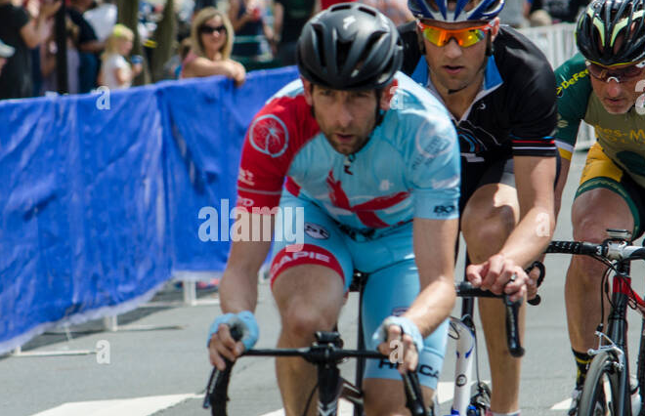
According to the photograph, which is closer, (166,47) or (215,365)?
(215,365)

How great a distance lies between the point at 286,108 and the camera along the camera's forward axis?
9858 mm

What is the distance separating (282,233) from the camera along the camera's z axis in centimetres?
1039

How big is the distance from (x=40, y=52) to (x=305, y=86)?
82.5ft

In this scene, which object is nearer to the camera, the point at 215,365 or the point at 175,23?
the point at 215,365

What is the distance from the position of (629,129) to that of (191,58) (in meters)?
16.0

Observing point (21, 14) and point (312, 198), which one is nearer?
point (312, 198)

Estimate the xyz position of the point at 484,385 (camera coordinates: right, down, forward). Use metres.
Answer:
(0.54, 0.59, 11.92)

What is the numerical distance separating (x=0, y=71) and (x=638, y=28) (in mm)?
17046

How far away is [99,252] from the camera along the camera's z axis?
79.7 feet

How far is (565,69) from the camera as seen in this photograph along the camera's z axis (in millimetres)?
13000

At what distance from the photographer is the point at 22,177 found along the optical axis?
22505mm

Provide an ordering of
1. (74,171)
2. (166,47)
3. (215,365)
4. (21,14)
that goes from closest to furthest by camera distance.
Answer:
1. (215,365)
2. (74,171)
3. (21,14)
4. (166,47)

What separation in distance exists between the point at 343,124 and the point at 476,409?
266cm

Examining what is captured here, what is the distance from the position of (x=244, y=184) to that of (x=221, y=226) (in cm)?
1740

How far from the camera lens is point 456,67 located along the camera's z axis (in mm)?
11849

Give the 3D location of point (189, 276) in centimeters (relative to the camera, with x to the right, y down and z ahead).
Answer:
(-100, 51, 2668)

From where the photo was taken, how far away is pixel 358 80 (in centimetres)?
929

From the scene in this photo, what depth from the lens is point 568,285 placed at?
13103mm

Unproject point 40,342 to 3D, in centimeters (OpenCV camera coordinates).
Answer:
(-188, 89, 2378)

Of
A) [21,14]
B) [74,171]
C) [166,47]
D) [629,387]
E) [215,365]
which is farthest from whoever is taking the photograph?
[166,47]

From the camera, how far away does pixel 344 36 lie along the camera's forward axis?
925 cm

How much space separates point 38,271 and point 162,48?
2299 centimetres
